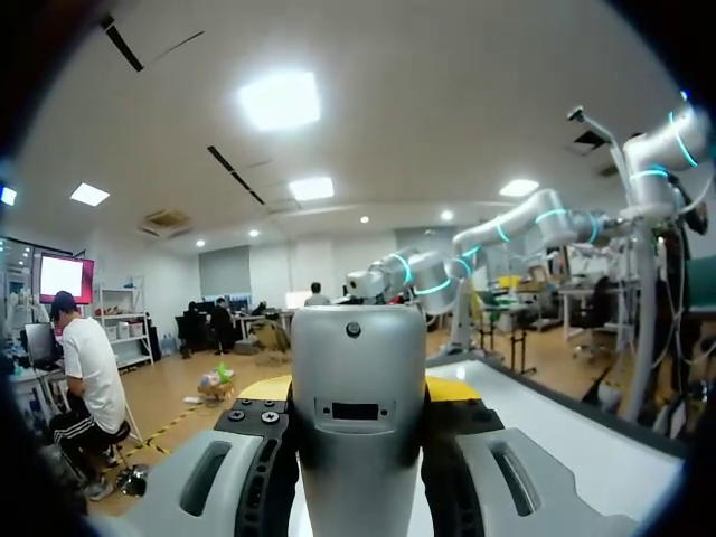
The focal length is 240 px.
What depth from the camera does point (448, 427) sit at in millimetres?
61

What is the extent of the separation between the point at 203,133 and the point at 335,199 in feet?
8.159

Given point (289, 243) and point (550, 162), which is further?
point (289, 243)

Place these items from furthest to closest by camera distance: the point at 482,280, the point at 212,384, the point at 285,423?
1. the point at 482,280
2. the point at 212,384
3. the point at 285,423

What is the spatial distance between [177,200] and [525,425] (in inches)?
157.08

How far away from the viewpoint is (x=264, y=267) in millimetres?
4991

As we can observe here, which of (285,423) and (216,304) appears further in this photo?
(216,304)

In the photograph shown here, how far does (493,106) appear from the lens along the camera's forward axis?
5.212 feet

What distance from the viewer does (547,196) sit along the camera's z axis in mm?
548

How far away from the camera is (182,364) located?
3.146 m

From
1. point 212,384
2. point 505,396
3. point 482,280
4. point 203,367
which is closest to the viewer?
point 505,396

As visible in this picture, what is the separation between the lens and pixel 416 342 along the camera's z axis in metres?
0.077

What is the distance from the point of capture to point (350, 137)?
2169 millimetres

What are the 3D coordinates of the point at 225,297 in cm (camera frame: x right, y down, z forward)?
(-322.5, 46.9, 485.0)

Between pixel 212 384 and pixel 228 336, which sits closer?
pixel 212 384

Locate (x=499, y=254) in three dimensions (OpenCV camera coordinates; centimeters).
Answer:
(286.7, -47.5, 441.6)

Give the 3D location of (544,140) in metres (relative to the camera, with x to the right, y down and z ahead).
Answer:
(2.254, -1.708, 1.935)

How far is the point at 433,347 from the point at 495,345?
969 mm

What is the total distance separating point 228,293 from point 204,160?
366.6cm

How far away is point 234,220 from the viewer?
3.870m

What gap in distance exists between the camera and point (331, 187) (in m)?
3.288

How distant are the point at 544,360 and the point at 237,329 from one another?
555.9cm

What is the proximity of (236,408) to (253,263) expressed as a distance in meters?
5.520
